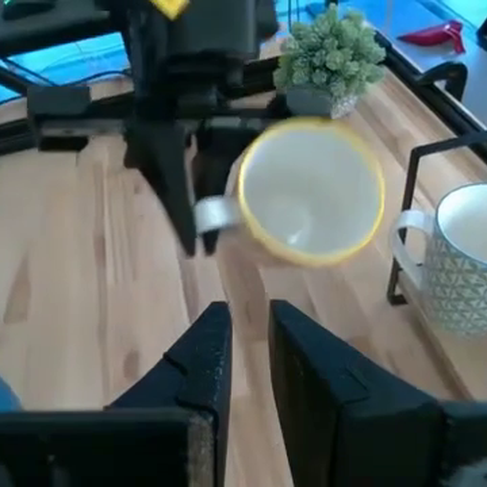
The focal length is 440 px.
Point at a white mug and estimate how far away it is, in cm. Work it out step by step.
Position in the image: (300, 204)
Edges: (244, 153), (354, 254)
Size in pixels = sqrt((354 - 244)^2 + (254 - 153)^2) = 149 px
Physical size ≈ 8.4 cm
Depth = focal length * physical size / size in pixels = 440 * 8.4 / 149 = 24.8 cm
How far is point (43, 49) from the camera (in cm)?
98.3
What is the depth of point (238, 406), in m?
0.400
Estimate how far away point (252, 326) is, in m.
0.452
